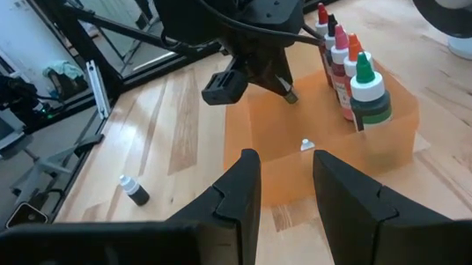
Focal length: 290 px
How do I reposition the tool tip sideways and up or down so it's aimed at the small bottle at (138,194)?
A. left by 0.165 meters / down by 0.171 meters
B. right by 0.165 meters / down by 0.171 meters
C. right by 0.165 meters / up by 0.171 meters
D. left by 0.165 meters / up by 0.171 meters
Answer: A
